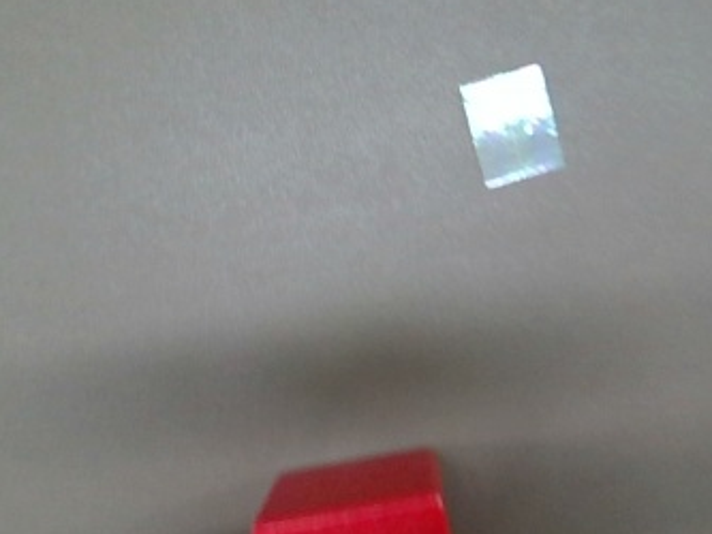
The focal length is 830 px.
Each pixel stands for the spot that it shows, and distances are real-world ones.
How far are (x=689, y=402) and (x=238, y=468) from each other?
13.7 centimetres

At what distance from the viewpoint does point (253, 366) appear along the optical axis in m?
0.246

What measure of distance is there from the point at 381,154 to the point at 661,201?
0.083 metres

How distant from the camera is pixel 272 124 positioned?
0.244 metres

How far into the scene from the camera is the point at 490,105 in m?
0.243

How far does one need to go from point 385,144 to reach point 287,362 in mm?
70

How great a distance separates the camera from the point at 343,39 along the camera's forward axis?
0.799 ft

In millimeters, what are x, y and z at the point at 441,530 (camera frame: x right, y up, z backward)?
(21, -65, -198)

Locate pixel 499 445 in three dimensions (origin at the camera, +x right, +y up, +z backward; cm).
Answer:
(4.3, -5.4, -24.4)

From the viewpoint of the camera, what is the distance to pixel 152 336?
0.247 m

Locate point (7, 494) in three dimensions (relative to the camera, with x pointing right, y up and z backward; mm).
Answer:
(-106, -70, -249)

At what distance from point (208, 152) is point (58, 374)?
8.0 cm

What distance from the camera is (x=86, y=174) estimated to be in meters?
0.246

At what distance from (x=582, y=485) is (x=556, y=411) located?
2.5 centimetres

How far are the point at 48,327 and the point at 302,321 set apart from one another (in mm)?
76

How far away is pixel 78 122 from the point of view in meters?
0.246

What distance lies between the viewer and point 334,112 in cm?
24.4

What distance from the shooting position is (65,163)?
0.246m
